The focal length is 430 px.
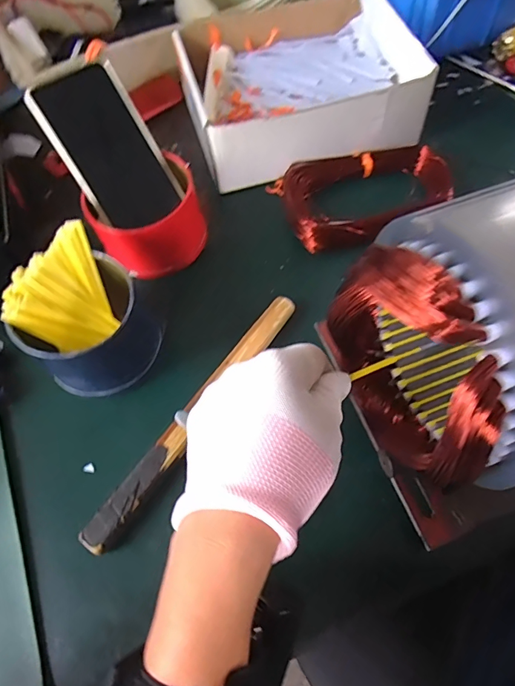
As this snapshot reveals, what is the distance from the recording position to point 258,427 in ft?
0.666

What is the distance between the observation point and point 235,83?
1.693 feet

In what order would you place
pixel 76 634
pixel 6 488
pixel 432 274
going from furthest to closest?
pixel 6 488 > pixel 76 634 > pixel 432 274

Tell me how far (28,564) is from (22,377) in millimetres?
159

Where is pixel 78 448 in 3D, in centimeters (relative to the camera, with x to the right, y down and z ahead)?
(-15.0, 9.1, 36.3)

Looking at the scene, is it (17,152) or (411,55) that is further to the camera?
(17,152)

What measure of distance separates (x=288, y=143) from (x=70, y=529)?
0.412m

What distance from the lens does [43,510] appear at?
0.337 m

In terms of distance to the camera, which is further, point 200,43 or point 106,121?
point 200,43

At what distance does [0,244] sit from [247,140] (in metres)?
0.248

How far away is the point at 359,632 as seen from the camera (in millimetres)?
397

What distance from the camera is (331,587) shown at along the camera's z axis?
423mm

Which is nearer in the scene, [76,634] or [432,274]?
[432,274]

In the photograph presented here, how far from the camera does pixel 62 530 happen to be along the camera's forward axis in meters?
0.327

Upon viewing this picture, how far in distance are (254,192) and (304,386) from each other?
32.2cm

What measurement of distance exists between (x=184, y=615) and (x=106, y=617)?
0.174 m

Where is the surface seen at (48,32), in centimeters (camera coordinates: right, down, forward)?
(-27.2, -40.4, 61.6)

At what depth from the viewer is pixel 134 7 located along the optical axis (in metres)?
0.625

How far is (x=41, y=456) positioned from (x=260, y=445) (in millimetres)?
248

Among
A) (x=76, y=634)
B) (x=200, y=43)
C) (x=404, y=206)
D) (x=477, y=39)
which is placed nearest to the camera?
(x=76, y=634)

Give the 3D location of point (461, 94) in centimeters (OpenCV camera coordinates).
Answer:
(25.8, -31.0, 54.9)

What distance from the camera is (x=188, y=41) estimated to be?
513 mm

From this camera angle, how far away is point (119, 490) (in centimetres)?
32.7
